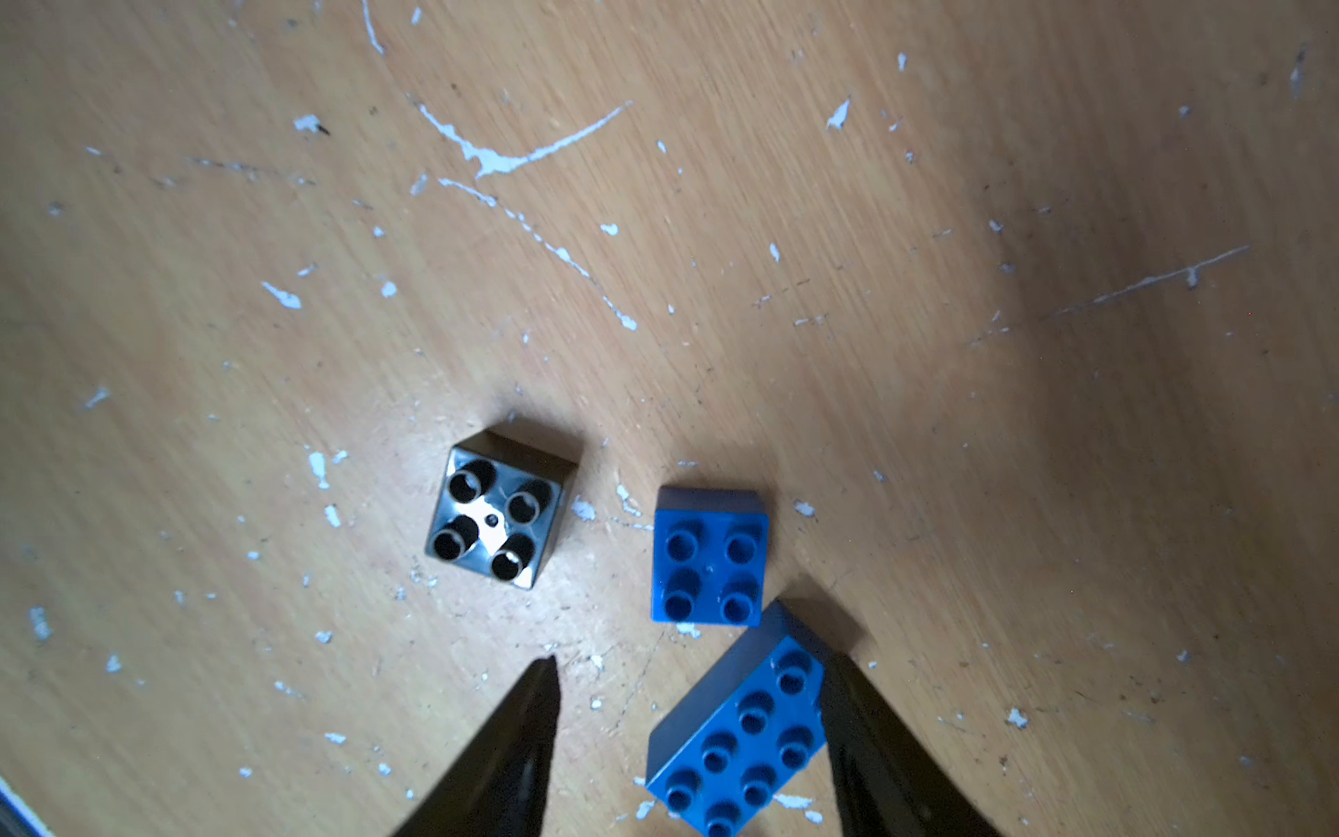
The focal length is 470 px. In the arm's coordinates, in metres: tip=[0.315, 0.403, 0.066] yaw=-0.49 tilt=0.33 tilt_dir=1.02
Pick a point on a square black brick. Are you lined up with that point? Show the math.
Square black brick: at (499, 511)
Spot straight below the gripper: (678, 596)
Error right in the picture ~ -0.049 m
Error up in the picture ~ 0.022 m
Picture right, in the arm's axes = (cos(yaw), sin(yaw)) = (cos(-0.49), sin(-0.49)) = (0.882, -0.471)
Picture up, in the arm's axes = (-sin(yaw), cos(yaw)) = (0.471, 0.882)
Move = error right * picture right + error up * picture up = -0.049 * (0.882, -0.471) + 0.022 * (0.471, 0.882) = (-0.033, 0.042) m
Goal = tip + move = (0.315, 0.403) + (-0.033, 0.042) = (0.282, 0.445) m
Length of the move = sqrt((-0.033)**2 + 0.042**2) = 0.053 m
Lined up (within 0.02 m)? 0.053 >= 0.02, so no
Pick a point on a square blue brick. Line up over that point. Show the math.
Square blue brick: at (706, 559)
Spot straight below the gripper: (678, 596)
Error right in the picture ~ 0.007 m
Error up in the picture ~ 0.010 m
Picture right, in the arm's axes = (cos(yaw), sin(yaw)) = (cos(-0.49), sin(-0.49)) = (0.882, -0.471)
Picture up, in the arm's axes = (-sin(yaw), cos(yaw)) = (0.471, 0.882)
Move = error right * picture right + error up * picture up = 0.007 * (0.882, -0.471) + 0.010 * (0.471, 0.882) = (0.011, 0.006) m
Goal = tip + move = (0.315, 0.403) + (0.011, 0.006) = (0.326, 0.409) m
Length of the move = sqrt(0.011**2 + 0.006**2) = 0.013 m
Lined up to begin with (within 0.02 m)? 0.013 < 0.02, so yes
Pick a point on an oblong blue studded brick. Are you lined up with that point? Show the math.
Oblong blue studded brick: at (740, 731)
Spot straight below the gripper: (678, 596)
Error right in the picture ~ 0.018 m
Error up in the picture ~ -0.039 m
Picture right, in the arm's axes = (cos(yaw), sin(yaw)) = (cos(-0.49), sin(-0.49)) = (0.882, -0.471)
Picture up, in the arm's axes = (-sin(yaw), cos(yaw)) = (0.471, 0.882)
Move = error right * picture right + error up * picture up = 0.018 * (0.882, -0.471) + (-0.039) * (0.471, 0.882) = (-0.002, -0.043) m
Goal = tip + move = (0.315, 0.403) + (-0.002, -0.043) = (0.313, 0.360) m
Length of the move = sqrt((-0.002)**2 + (-0.043)**2) = 0.043 m
Lined up (within 0.02 m)? 0.043 >= 0.02, so no
